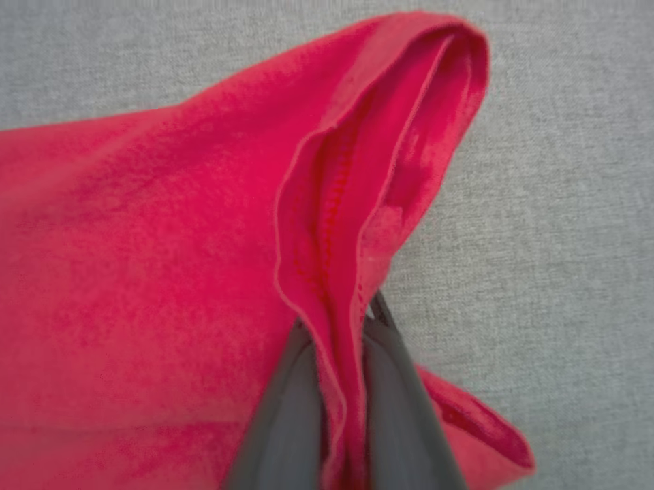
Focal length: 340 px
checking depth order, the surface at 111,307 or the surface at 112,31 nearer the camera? the surface at 111,307
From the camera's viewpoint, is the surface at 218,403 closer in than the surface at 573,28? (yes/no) yes
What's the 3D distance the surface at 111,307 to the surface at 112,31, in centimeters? 11.0 centimeters
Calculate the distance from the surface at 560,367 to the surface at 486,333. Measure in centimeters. 2.9 centimeters
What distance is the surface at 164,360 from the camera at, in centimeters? 10.5 centimeters
